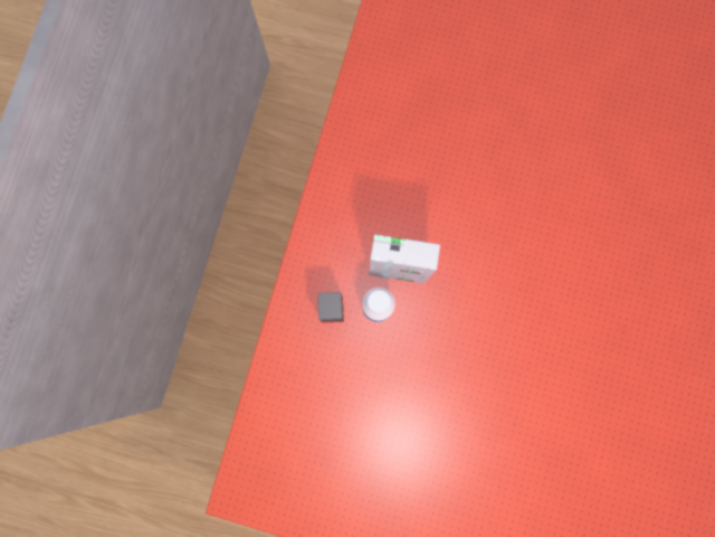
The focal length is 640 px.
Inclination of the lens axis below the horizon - 82 deg
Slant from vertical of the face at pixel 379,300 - 90 deg
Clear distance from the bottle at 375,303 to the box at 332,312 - 0.028 m
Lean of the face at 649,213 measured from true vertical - 90 deg
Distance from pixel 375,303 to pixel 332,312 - 0.062 m
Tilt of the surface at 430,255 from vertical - 90 deg
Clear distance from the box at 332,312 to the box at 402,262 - 0.052 m
